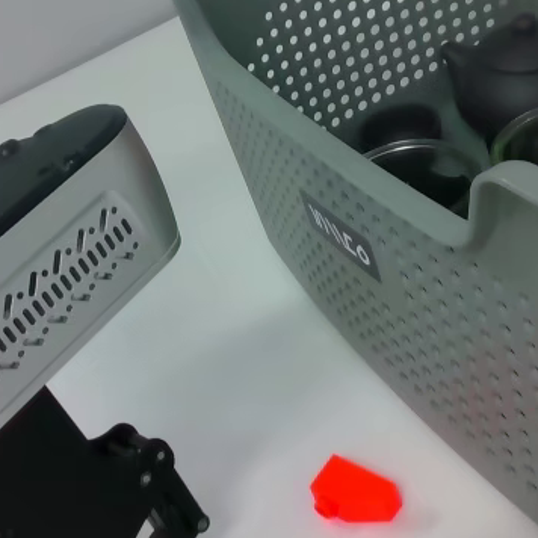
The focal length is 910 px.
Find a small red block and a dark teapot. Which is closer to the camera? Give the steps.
Small red block: at (349, 493), depth ≈ 37.7 cm
Dark teapot: at (531, 64), depth ≈ 51.8 cm
Comparison: 37.7 < 51.8
Answer: small red block
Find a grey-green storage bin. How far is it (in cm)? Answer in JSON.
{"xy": [520, 321], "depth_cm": 26.8}
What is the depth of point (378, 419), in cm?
41.4
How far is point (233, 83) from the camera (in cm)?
39.4
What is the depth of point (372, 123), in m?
0.56
